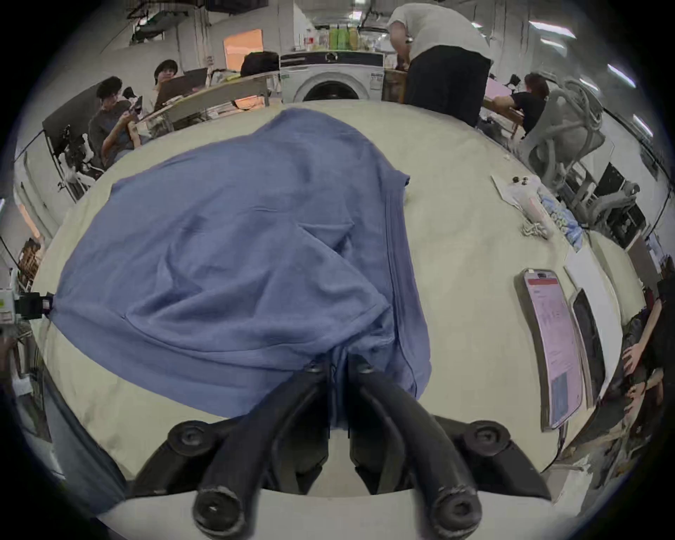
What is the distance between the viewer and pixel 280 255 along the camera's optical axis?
13.8cm

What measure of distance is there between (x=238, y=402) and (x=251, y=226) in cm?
13.8

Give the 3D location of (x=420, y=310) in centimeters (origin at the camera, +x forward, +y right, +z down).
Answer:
(12.4, 5.6, 2.7)

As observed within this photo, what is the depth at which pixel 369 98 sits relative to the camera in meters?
0.878

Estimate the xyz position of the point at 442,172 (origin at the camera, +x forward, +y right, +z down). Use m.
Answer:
(0.247, 0.156, -0.144)

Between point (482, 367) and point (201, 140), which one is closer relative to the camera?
point (482, 367)

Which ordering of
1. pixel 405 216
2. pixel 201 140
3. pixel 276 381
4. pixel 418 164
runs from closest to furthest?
pixel 276 381
pixel 405 216
pixel 418 164
pixel 201 140

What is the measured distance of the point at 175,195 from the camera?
207 millimetres

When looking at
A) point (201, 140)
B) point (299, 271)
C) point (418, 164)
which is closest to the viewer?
point (299, 271)

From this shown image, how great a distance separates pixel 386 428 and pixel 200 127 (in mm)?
984

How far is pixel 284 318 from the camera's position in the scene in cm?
11.6

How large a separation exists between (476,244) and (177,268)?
11.17 inches

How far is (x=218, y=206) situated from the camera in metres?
0.185

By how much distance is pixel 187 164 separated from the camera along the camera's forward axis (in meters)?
0.265

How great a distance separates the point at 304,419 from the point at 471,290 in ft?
0.504

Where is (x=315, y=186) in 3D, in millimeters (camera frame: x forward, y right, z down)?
(196, -23, -87)

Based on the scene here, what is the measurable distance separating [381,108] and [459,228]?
622mm

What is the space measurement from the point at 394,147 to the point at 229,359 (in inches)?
14.12

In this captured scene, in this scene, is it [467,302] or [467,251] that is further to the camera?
[467,251]

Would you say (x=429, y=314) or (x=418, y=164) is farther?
(x=418, y=164)

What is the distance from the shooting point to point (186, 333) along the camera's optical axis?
4.15 inches

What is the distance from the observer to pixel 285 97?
0.857 metres

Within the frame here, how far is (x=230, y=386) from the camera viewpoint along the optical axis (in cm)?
9.9
